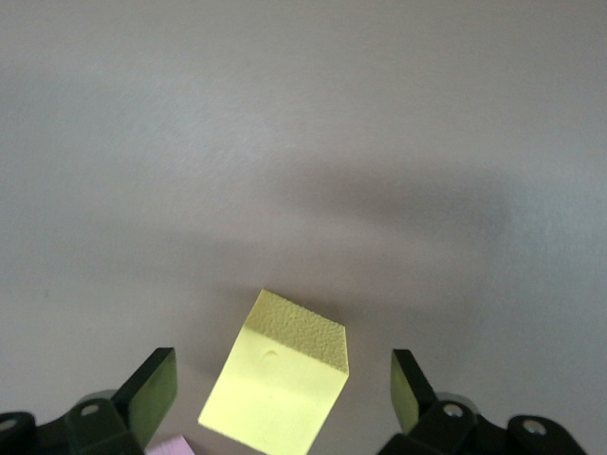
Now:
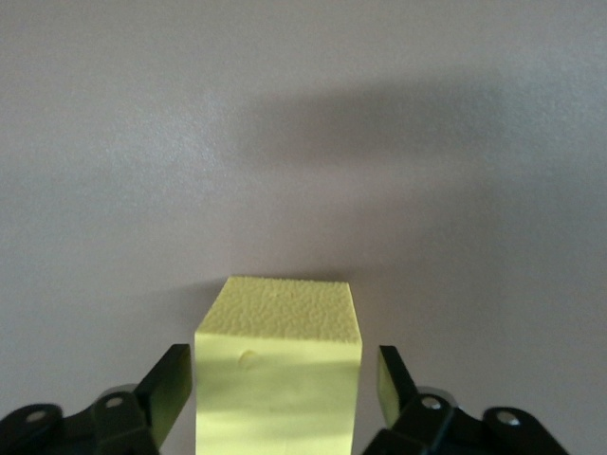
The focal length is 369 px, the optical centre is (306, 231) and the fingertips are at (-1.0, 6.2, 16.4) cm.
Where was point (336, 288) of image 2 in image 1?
[336, 327]
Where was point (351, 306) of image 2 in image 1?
[344, 345]
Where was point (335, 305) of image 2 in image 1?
[334, 340]
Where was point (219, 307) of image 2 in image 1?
[256, 312]
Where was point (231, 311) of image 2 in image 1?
[265, 318]
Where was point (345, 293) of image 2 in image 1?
[342, 334]
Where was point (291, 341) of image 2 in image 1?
[303, 355]
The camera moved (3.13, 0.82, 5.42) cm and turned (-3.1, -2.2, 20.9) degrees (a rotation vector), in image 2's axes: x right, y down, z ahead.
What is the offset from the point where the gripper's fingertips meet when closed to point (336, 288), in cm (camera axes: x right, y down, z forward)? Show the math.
Match in image 1: (336, 327)
Lens distortion: small
Without the rotation = (336, 327) rotated by (3.1, 2.2, -20.9) degrees = (378, 287)
Disparity in x = 378 - 336 = 42 px
Pixels from centre = 378 - 306 = 72 px
Depth = (focal length * move right - pixels from centre * move ahead) / disparity = (369 * 3.13 - 72 * 5.42) / 42 = (1154.97 - 390.24) / 42 = 764.73 / 42 = 18.2 cm
Right of the camera = (x - centre x) * depth / focal length = (336 - 306) * 18.2 / 369 = 1.5 cm
Down from the camera = (y - centre y) * depth / focal length = (288 - 231) * 18.2 / 369 = 2.8 cm
From the fingertips = (right, down, depth) - fingertips = (1.5, 2.8, 18.2) - (-1.0, 6.2, 16.4) = (2.5, -3.4, 1.8) cm
Between the fingers? no
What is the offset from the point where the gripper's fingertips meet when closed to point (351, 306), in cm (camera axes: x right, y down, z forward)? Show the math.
Match in image 1: (344, 345)
Lens distortion: small
Without the rotation = (344, 345) rotated by (3.1, 2.2, -20.9) degrees = (392, 301)
Disparity in x = 392 - 351 = 41 px
Pixels from centre = 392 - 306 = 86 px
Depth = (focal length * move right - pixels from centre * move ahead) / disparity = (369 * 3.13 - 86 * 5.42) / 41 = (1154.97 - 466.12) / 41 = 688.85 / 41 = 16.8 cm
Right of the camera = (x - centre x) * depth / focal length = (351 - 306) * 16.8 / 369 = 2.0 cm
Down from the camera = (y - centre y) * depth / focal length = (306 - 231) * 16.8 / 369 = 3.4 cm
From the fingertips = (right, down, depth) - fingertips = (2.0, 3.4, 16.8) - (-1.0, 6.2, 16.4) = (3.0, -2.8, 0.4) cm
Between the fingers? no
